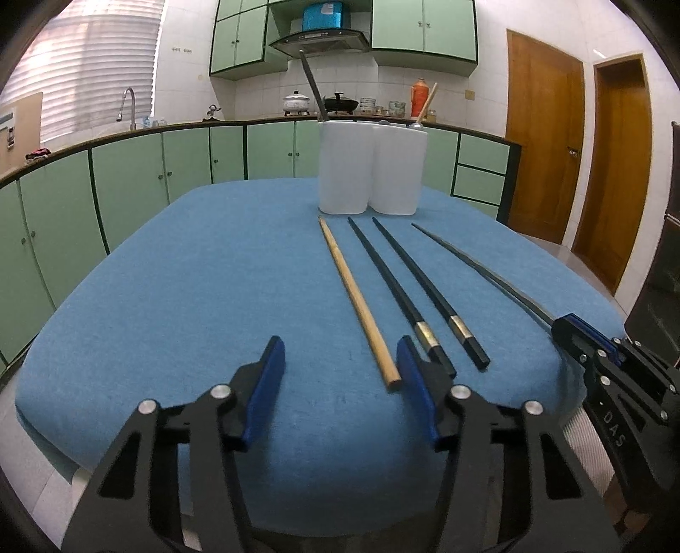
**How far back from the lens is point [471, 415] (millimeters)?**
63 millimeters

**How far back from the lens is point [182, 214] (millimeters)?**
340 millimeters

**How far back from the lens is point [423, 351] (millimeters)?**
133 millimeters

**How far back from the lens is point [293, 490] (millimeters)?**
69 millimeters

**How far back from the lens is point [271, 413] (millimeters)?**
97 millimeters

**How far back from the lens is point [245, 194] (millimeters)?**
434 millimeters

